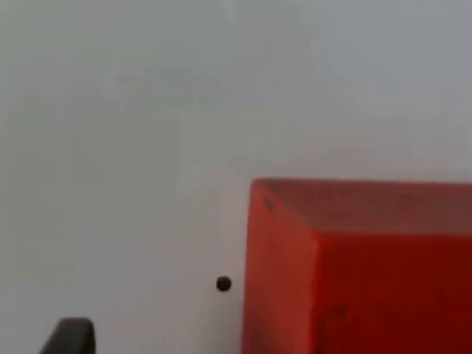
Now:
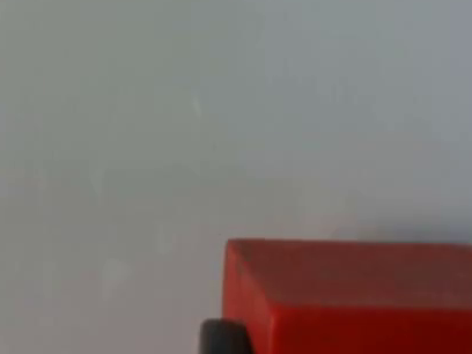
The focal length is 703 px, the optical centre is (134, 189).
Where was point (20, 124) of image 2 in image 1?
out of view
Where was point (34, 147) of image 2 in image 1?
out of view
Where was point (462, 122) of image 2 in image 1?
out of view
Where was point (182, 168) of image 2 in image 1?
[284, 10]
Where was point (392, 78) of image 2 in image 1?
out of view
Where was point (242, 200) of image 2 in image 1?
[352, 55]
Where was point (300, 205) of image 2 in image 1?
[422, 66]
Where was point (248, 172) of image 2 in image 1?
[364, 21]
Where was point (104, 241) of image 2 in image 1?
[182, 93]
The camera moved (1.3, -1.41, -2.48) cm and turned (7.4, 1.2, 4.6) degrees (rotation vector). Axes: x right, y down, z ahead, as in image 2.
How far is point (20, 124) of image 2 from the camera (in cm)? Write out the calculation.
Same point in image 1: out of view, so can't triangulate
Estimated depth ≈ 16.8 cm
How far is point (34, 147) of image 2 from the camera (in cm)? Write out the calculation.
Same point in image 1: out of view, so can't triangulate
Estimated depth ≈ 16.8 cm
